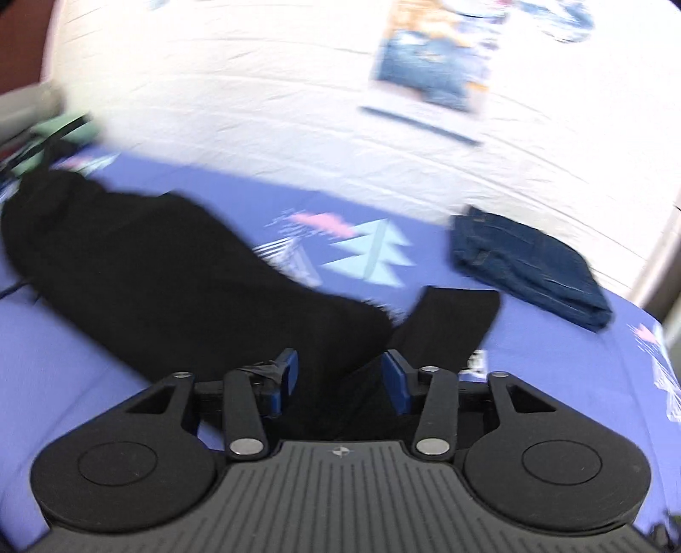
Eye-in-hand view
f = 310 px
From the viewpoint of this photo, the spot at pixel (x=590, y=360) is 12.0 inches away.
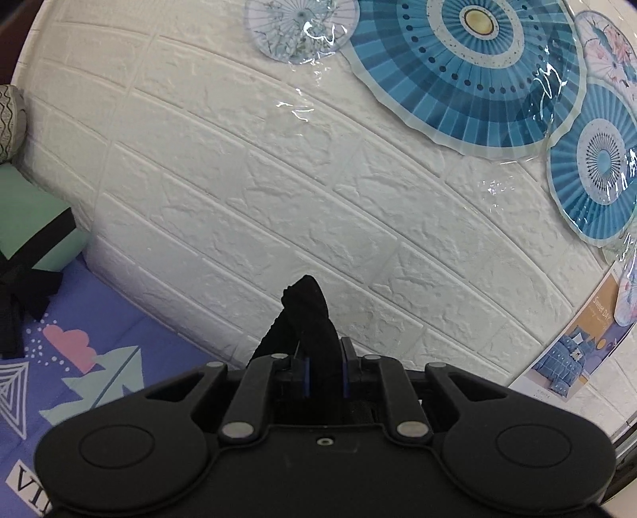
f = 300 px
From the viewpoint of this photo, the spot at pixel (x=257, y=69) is 10.0 inches away.
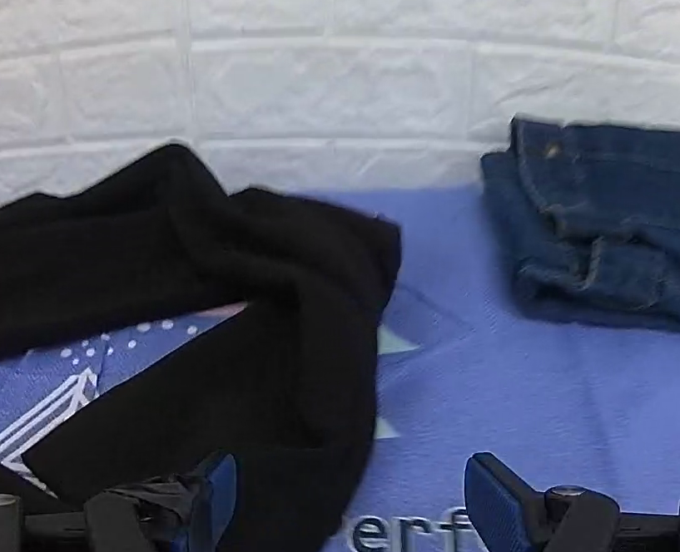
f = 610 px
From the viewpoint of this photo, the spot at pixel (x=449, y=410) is 9.4 inches away.
